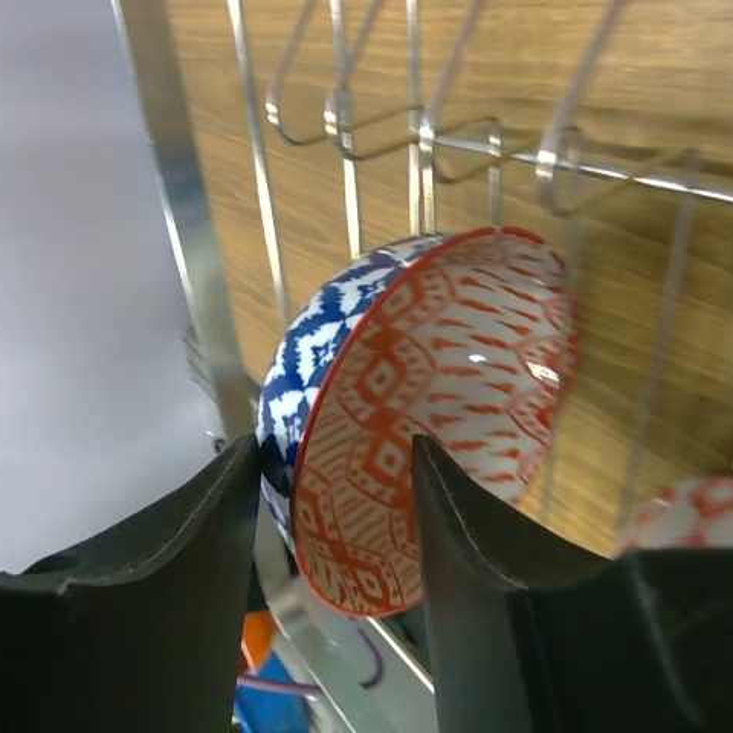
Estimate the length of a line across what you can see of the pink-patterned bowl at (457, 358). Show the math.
Physical span ≈ 11.5 cm
Edges: (317, 592), (547, 248)
Apparent span = sqrt((547 - 317)^2 + (592 - 248)^2) = 414 px
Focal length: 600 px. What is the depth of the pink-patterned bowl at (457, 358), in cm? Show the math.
Distance = focal length * physical span / apparent span = 600 * 11.5 / 414 = 16.7 cm
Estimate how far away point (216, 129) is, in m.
0.404
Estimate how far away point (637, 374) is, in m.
0.202
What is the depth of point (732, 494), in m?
0.148
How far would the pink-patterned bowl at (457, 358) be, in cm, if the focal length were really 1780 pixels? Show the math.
Distance = focal length * physical span / apparent span = 1780 * 11.5 / 414 = 49.4 cm
